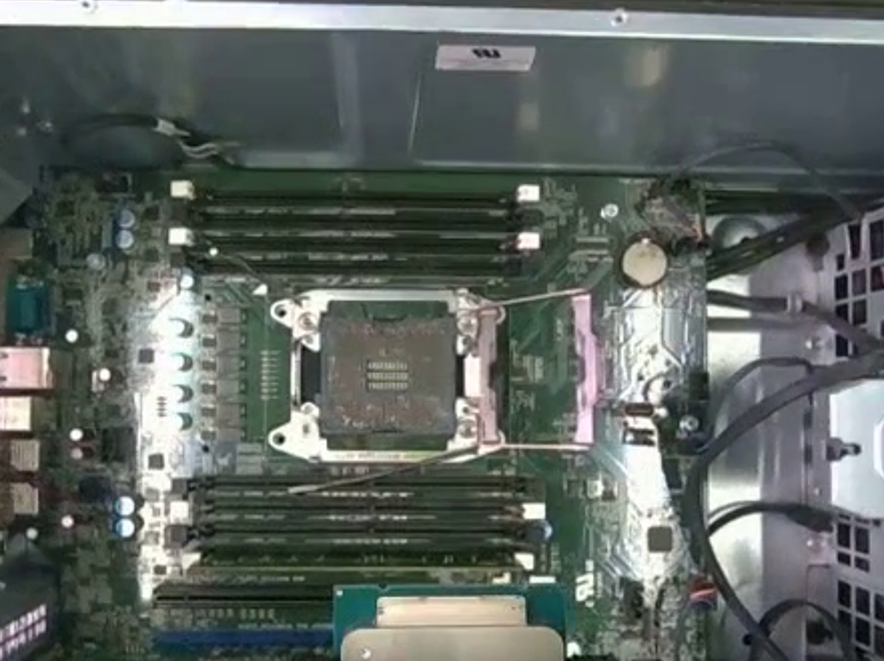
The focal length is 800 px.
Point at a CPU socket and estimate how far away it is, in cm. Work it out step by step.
Pixel: (391, 363)
Edges: (292, 374), (491, 377)
Size in the image = √((491 − 292)² + (377 − 374)²) = 199 px
True size ≈ 8.7 cm
Distance from the camera = focal length × true size / size in the image = 800 × 8.7 / 199 = 35.0 cm
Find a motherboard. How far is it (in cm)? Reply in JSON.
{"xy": [283, 387], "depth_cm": 35.0}
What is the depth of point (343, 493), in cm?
34.9
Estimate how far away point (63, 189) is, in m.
0.352
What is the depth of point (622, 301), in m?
0.358
